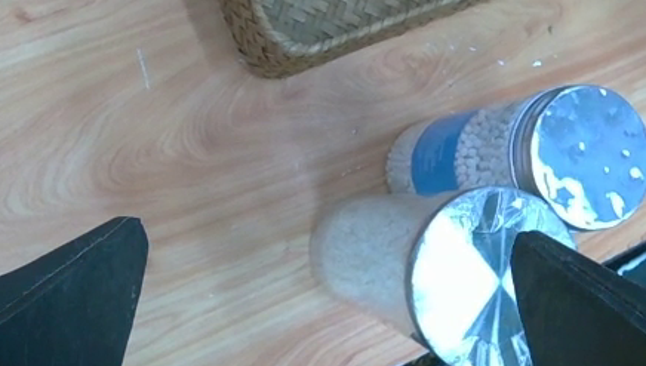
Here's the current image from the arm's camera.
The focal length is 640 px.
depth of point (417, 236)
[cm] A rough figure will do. 23 cm.
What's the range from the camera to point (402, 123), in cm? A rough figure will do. 38 cm.
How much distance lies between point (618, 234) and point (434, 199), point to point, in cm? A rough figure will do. 24 cm.
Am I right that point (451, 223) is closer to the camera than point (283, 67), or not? Yep.
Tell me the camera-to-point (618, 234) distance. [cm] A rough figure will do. 42 cm.
